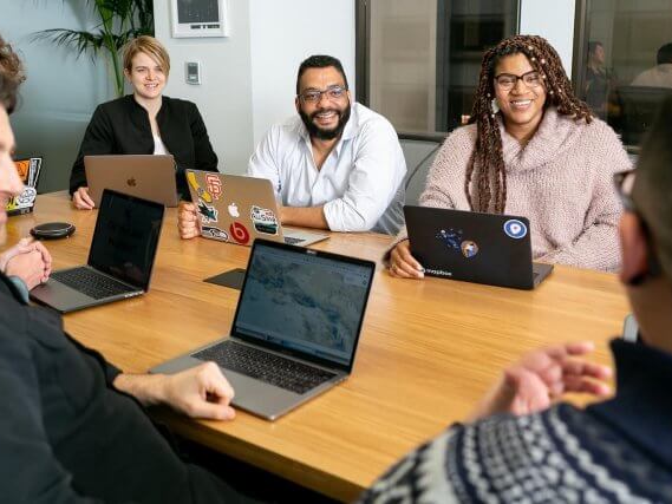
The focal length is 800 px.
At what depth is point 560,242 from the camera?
259 cm

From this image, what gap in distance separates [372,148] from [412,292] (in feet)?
3.75

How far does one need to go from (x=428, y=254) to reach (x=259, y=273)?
0.63 meters

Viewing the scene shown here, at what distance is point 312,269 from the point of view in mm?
1553

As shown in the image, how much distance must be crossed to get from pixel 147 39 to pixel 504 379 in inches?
125

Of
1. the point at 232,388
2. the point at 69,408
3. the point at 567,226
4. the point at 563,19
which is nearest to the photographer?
the point at 69,408

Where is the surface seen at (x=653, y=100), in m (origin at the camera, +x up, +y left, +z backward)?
(0.70, -1.48, -3.73)

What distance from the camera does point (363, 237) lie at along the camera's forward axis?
2670 mm

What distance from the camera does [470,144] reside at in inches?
110

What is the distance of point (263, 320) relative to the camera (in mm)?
1631

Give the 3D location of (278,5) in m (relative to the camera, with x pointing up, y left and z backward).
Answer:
(1.31, 0.31, -4.22)

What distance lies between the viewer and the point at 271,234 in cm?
245

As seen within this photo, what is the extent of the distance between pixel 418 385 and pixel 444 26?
328 centimetres

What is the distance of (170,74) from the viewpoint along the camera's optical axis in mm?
4511

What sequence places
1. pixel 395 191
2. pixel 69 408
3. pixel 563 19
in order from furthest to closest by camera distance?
pixel 563 19 → pixel 395 191 → pixel 69 408

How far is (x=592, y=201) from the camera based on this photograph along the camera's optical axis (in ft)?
8.53

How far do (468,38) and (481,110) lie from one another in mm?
1678

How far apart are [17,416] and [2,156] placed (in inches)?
18.1

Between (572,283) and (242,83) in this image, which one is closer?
(572,283)

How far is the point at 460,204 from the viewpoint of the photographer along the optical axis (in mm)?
2692

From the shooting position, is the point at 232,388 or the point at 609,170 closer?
the point at 232,388

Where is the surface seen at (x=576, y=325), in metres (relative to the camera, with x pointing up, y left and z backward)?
(-0.16, -0.53, -1.78)

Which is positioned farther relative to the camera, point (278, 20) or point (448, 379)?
point (278, 20)
